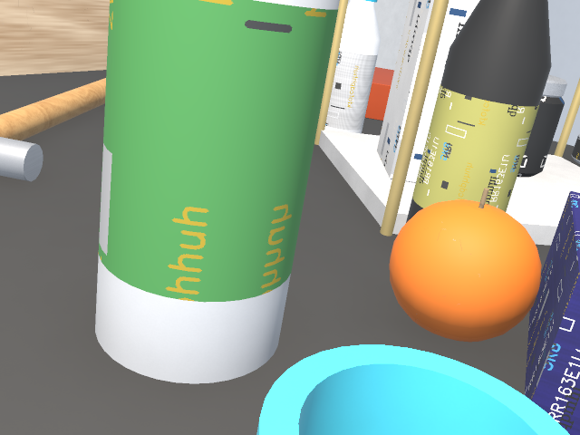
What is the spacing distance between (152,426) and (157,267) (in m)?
0.06

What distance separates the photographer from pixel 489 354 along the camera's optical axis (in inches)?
12.44

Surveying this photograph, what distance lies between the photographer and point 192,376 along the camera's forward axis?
0.840 feet

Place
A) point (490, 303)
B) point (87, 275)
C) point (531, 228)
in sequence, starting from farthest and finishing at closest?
point (531, 228), point (87, 275), point (490, 303)

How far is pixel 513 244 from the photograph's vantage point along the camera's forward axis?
29.2 centimetres

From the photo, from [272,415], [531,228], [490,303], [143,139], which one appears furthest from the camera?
[531,228]

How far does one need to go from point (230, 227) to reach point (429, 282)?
0.11 metres

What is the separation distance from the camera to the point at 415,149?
1.667 feet

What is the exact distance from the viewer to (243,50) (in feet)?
0.68

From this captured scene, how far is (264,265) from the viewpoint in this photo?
0.817 feet

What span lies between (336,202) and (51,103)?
0.27 m

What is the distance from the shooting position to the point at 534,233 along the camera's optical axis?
472 mm

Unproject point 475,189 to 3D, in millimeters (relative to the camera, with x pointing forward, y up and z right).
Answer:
(369, 17, 112)

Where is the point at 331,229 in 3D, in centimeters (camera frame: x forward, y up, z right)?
(43.8, -0.9, 3.0)

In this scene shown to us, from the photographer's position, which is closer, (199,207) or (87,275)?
(199,207)

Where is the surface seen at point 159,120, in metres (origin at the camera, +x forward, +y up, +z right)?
(0.217, 0.035, -0.046)

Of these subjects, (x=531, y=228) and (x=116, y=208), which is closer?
(x=116, y=208)

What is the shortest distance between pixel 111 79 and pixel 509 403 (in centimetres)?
18.1

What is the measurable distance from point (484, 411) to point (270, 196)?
108 mm

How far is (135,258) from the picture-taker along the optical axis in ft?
0.79

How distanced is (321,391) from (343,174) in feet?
1.23

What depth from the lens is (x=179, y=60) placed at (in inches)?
8.17

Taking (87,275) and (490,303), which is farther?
(87,275)
